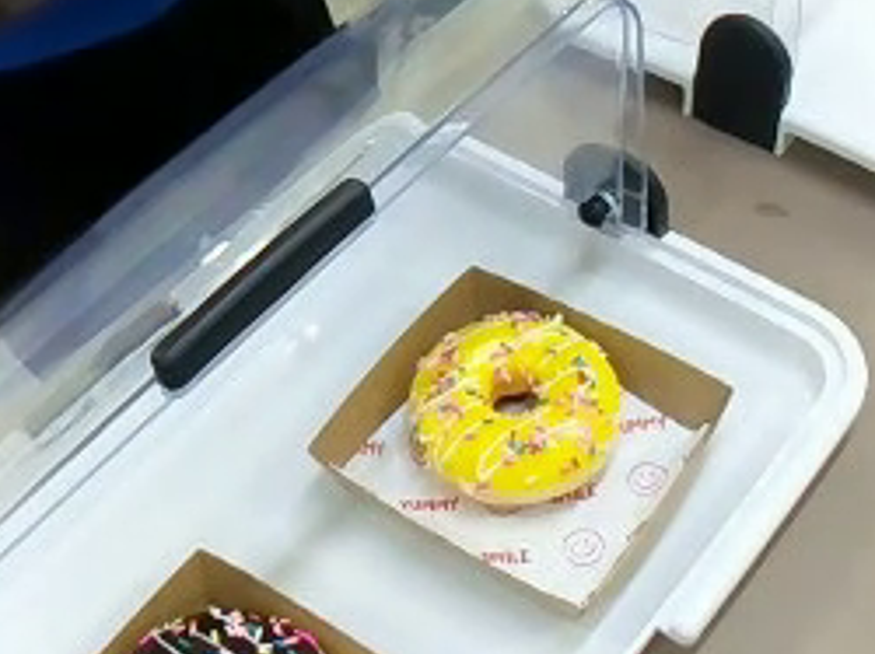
[request] Looking at the picture, what's the actual width of the yellow donut, in cm? Round it. Use a full sentence.
[reply] In reality, the yellow donut is 9 centimeters wide.
[request] i need the depth for the yellow donut
Measure in cm. Round it. Use a full sentence.
[reply] By my estimate, the yellow donut is 56 centimeters from the camera.
